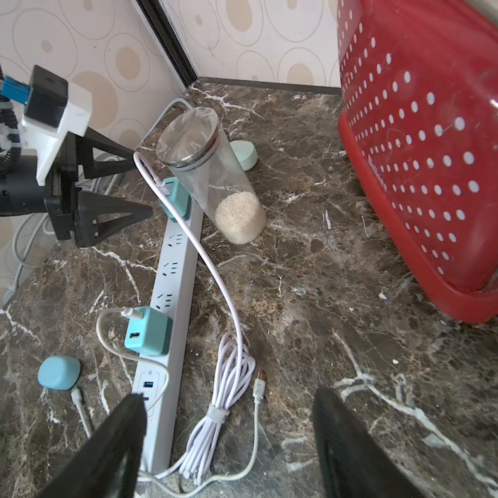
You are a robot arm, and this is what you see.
Scanning the gripper left-to-right across the camera view, does it line up with the strip at 172,266 before or after crossing where it is now?
=> before
Horizontally speaking, is the loose plug at 261,382 between the strip at 172,266 and the right edge of the image?
=> yes
